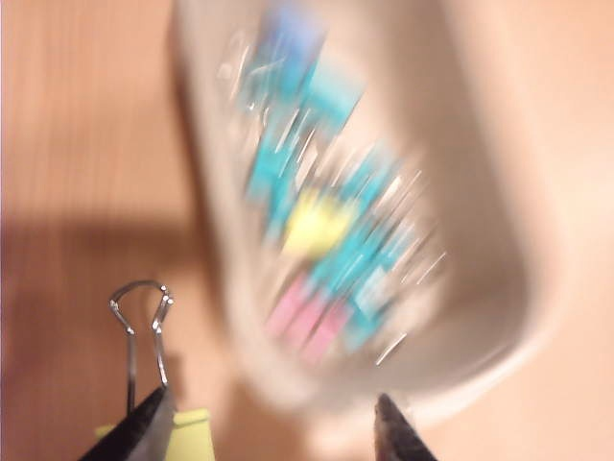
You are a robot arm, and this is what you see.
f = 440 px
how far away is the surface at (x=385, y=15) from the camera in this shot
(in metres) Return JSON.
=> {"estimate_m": 0.203}
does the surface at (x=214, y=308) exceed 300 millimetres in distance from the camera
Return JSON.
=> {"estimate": false}
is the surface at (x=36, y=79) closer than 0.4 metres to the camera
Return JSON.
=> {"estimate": true}
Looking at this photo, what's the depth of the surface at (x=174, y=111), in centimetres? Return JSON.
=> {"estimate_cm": 19.9}
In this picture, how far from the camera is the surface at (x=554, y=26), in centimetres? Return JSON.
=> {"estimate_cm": 26.6}
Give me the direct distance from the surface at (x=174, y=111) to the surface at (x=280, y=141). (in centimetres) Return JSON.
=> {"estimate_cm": 5.1}
